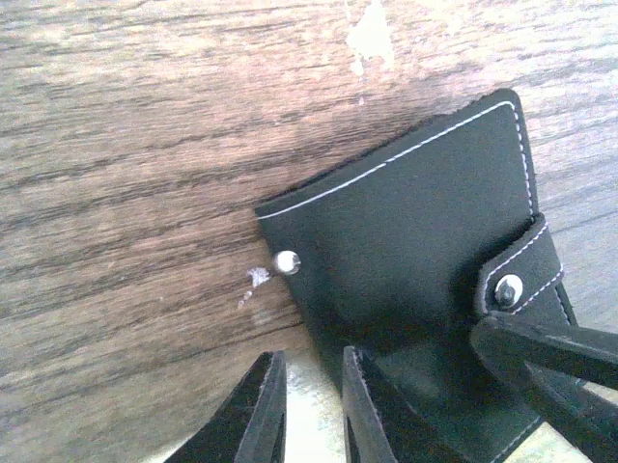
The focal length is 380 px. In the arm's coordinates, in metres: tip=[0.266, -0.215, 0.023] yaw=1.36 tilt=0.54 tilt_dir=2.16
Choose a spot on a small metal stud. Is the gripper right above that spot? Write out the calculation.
Small metal stud: at (509, 288)
Going straight down, the gripper lands at: (294, 351)
Gap right in the picture ≈ 0.055 m
Gap up in the picture ≈ 0.018 m
Picture right, in the arm's axes = (cos(yaw), sin(yaw)) = (cos(1.36), sin(1.36)) = (0.209, 0.978)
Picture up, in the arm's axes = (-sin(yaw), cos(yaw)) = (-0.978, 0.209)
Move = gap right × picture right + gap up × picture up = 0.055 × (0.209, 0.978) + 0.018 × (-0.978, 0.209) = (-0.006, 0.058) m
New position = tip + move = (0.266, -0.215) + (-0.006, 0.058) = (0.260, -0.157) m
Length of the move = √((-0.006)² + 0.058²) = 0.058 m
Lined up (within 0.02 m)? 0.058 ≥ 0.02, so no
